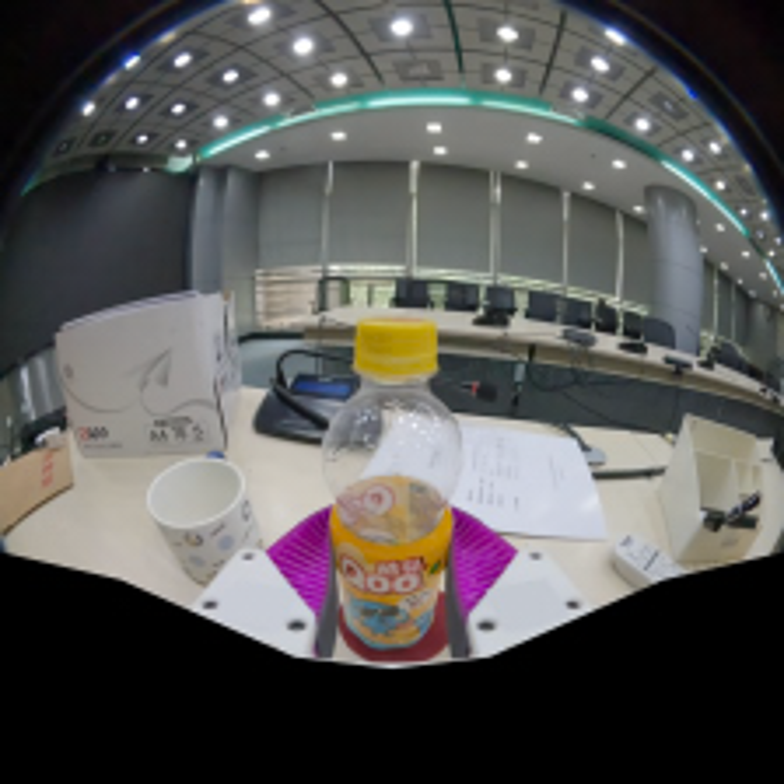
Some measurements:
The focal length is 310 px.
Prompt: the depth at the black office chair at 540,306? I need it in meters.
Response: 4.286

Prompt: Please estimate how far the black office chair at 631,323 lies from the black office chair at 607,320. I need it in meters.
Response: 0.788

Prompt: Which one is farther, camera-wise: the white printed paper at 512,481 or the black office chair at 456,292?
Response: black office chair

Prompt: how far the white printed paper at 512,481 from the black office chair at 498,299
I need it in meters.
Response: 4.734

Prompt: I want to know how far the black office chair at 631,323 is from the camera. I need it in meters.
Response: 4.496

